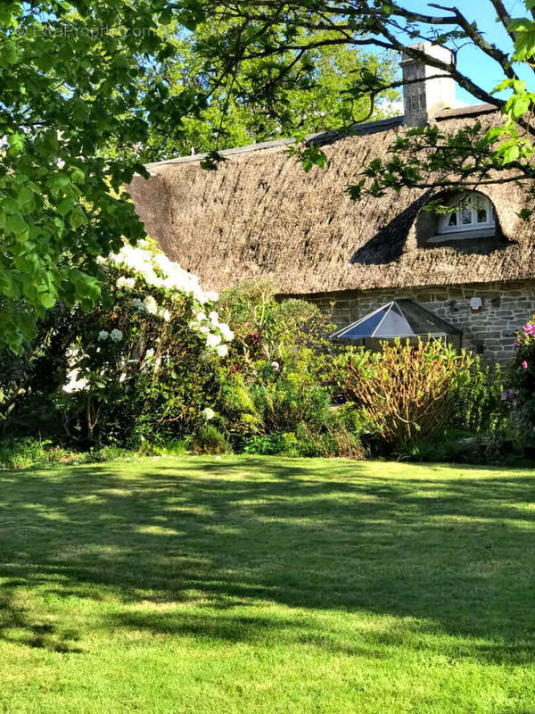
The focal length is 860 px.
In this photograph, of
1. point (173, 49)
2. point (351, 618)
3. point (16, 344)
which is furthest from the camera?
point (173, 49)

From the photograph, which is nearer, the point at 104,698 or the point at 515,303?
the point at 104,698

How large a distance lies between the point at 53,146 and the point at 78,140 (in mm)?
1099

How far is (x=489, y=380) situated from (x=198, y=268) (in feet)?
27.9

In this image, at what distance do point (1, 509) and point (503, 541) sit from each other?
14.5 ft

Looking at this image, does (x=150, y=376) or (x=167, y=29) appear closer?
(x=150, y=376)

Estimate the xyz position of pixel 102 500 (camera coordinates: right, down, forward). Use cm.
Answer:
(-158, 137, 822)

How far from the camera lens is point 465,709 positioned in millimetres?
3520

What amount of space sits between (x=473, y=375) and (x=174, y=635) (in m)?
9.98

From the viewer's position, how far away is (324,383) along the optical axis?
15023 millimetres

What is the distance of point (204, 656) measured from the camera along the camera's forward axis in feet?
13.5

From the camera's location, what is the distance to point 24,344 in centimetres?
1023

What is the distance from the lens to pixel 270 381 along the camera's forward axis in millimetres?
11953

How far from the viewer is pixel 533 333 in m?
10.4

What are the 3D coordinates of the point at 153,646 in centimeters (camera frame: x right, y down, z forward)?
(-57, 144, 427)

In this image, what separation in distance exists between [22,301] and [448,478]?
5553 mm

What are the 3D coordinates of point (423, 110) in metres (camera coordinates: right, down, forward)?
(3.45, -5.46, 19.03)

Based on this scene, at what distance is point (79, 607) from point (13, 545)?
1.73 m

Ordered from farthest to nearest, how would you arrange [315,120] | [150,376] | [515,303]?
[515,303], [150,376], [315,120]

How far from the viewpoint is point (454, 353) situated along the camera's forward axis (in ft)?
37.1

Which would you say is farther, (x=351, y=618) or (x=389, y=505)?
(x=389, y=505)

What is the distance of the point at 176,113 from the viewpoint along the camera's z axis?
18.8 ft

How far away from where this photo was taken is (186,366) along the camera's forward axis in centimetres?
1166
